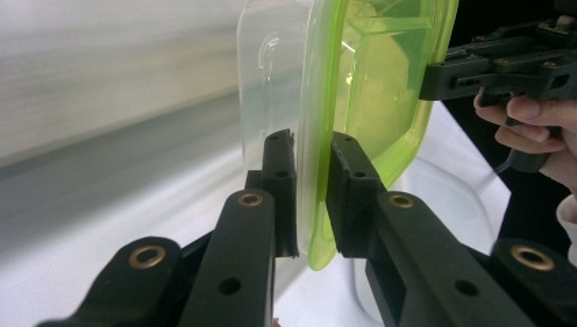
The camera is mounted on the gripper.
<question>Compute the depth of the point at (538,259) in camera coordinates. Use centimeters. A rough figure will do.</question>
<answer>6 cm</answer>
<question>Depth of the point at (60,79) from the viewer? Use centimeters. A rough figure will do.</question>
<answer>16 cm</answer>
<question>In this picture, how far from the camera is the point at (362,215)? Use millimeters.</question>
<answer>84 mm</answer>
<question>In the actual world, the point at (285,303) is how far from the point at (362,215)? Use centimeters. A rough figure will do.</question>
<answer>14 cm</answer>
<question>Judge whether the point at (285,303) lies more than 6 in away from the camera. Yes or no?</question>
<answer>yes</answer>
